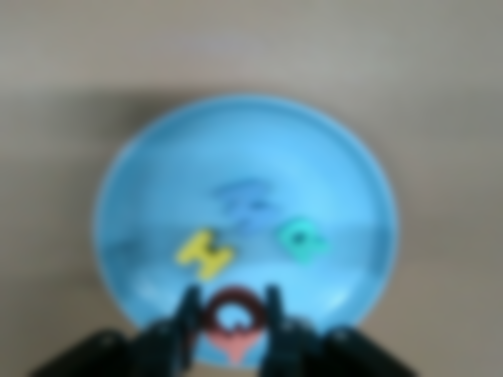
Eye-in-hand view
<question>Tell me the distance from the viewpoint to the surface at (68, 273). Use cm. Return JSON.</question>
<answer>{"answer_cm": 23.1}</answer>
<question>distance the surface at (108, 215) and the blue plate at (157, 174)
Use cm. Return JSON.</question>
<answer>{"answer_cm": 4.1}</answer>
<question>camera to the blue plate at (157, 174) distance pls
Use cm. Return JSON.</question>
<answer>{"answer_cm": 20.2}</answer>
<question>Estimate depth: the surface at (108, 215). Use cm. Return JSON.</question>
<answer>{"answer_cm": 19.6}</answer>
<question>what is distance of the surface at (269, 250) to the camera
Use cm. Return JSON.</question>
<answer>{"answer_cm": 22.5}</answer>
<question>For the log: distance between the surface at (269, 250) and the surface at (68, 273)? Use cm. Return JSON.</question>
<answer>{"answer_cm": 15.5}</answer>
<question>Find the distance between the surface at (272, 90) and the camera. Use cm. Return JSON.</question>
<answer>{"answer_cm": 19.5}</answer>
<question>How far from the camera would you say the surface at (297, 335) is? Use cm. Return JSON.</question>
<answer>{"answer_cm": 11.1}</answer>
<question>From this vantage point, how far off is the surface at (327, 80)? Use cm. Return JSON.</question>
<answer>{"answer_cm": 19.4}</answer>
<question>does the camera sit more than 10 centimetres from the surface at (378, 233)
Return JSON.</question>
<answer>{"answer": true}</answer>
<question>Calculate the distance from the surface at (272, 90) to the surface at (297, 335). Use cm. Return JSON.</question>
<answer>{"answer_cm": 14.5}</answer>
